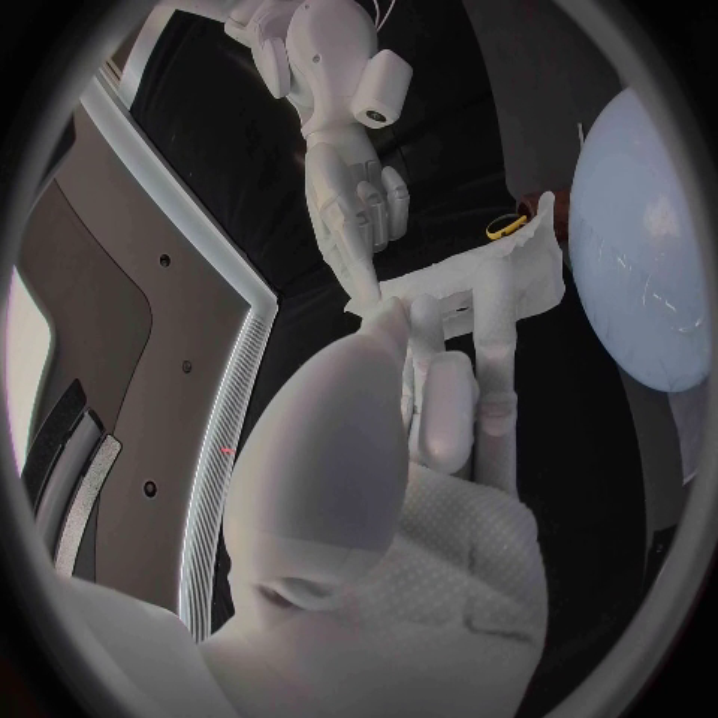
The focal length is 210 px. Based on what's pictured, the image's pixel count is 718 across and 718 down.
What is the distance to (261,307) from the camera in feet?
4.584

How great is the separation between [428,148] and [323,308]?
0.929 metres

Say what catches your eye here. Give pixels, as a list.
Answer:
- mask (445, 275)
- balloon (645, 255)

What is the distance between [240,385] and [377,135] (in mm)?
1436

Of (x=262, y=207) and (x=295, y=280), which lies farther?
(x=295, y=280)

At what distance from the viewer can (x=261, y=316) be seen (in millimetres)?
1390

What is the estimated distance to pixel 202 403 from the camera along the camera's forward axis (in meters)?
0.971

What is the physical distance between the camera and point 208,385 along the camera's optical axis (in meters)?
1.014

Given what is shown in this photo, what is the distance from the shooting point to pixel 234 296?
121.3 cm

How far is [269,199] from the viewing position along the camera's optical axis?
0.982 metres

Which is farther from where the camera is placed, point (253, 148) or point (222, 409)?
point (222, 409)

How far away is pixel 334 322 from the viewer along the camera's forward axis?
1.049 meters

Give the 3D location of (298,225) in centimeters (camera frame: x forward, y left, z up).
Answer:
(109.8, 38.2, 65.6)

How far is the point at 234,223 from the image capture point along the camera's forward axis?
1099 mm

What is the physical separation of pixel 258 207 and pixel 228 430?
1115 mm

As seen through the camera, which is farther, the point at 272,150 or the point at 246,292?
the point at 246,292

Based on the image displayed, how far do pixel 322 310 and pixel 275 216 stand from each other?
1.854 feet

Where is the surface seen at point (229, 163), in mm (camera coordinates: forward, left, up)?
(801, 747, 892)
